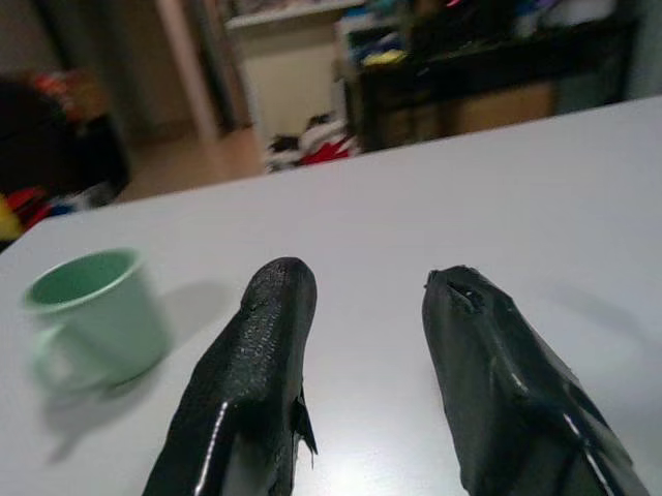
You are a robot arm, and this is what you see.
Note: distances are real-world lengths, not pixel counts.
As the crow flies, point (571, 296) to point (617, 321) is 36 millimeters.
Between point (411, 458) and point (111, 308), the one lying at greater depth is point (111, 308).
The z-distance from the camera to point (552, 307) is 310 millimeters.
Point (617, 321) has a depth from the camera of 288 millimeters.
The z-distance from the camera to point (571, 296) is 317 millimeters.
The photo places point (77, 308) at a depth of 269 millimeters.
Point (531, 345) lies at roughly 65 millimeters from the camera.
